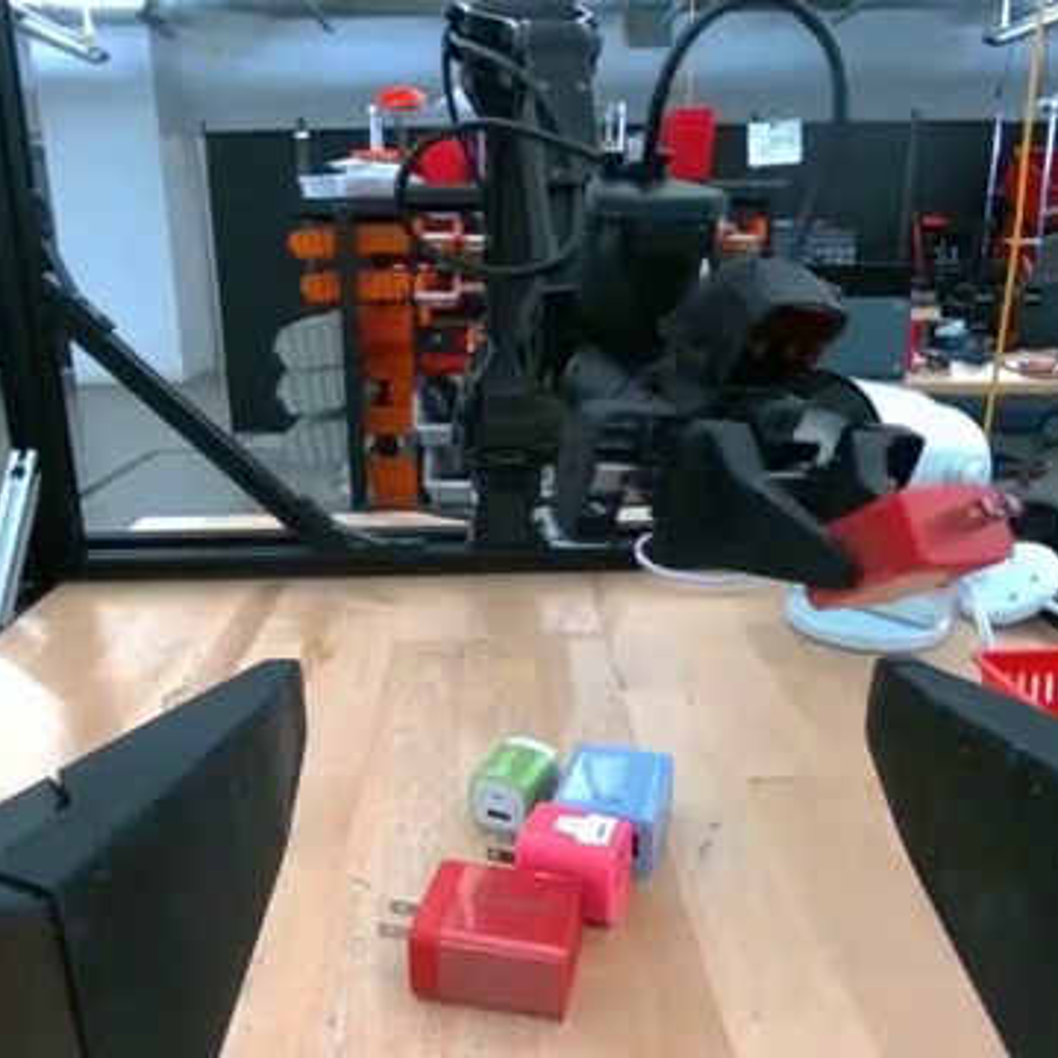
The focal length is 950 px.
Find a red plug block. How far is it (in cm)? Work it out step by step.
Location: (930, 533)
Edge pixels: (892, 493), (921, 589)
Apparent size = √((921 − 892)² + (589 − 493)²) = 100 px
True size ≈ 3.4 cm
Depth = focal length × true size / apparent size = 950 × 3.4 / 100 = 32.3 cm
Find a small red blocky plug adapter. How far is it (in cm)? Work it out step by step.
Location: (492, 936)
Edge pixels: (413, 925), (576, 950)
Apparent size = √((576 − 413)² + (950 − 925)²) = 165 px
True size ≈ 5.5 cm
Depth = focal length × true size / apparent size = 950 × 5.5 / 165 = 31.7 cm
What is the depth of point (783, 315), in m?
0.377
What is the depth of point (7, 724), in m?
0.516
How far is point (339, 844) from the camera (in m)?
0.407
